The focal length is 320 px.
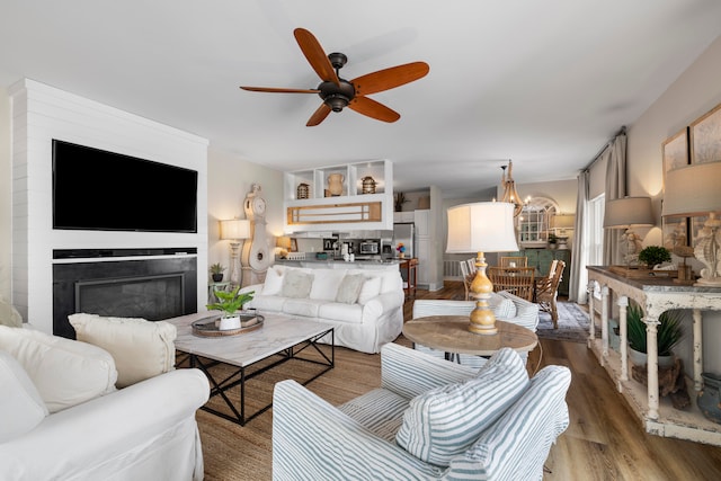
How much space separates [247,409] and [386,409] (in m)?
1.28

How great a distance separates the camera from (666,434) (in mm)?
1936

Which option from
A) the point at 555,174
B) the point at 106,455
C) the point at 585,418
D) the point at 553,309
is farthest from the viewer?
the point at 555,174

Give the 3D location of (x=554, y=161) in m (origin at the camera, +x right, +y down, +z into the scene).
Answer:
(3.33, -1.35, 5.52)

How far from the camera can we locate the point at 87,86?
2932 mm

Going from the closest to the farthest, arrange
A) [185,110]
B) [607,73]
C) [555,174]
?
[607,73], [185,110], [555,174]

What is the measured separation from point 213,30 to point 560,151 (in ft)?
16.1

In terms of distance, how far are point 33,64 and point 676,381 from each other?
5.32m

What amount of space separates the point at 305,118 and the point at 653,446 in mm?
3881

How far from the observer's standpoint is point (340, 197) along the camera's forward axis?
5.65 meters

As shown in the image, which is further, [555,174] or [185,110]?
[555,174]

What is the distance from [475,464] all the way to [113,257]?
3973 mm

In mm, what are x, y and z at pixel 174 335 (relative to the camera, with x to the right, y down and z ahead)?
(-876, 445, 1514)

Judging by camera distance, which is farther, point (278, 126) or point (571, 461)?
point (278, 126)

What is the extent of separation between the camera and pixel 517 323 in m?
2.14

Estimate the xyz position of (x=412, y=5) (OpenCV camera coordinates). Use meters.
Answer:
(0.31, -1.40, 1.91)

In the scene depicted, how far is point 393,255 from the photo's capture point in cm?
764

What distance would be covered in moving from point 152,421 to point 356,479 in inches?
34.4

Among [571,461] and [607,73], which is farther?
[607,73]

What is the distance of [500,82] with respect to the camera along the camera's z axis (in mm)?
2838

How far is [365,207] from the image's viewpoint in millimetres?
5473

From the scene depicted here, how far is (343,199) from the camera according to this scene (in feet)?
18.5

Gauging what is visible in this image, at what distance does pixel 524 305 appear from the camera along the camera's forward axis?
2365 mm
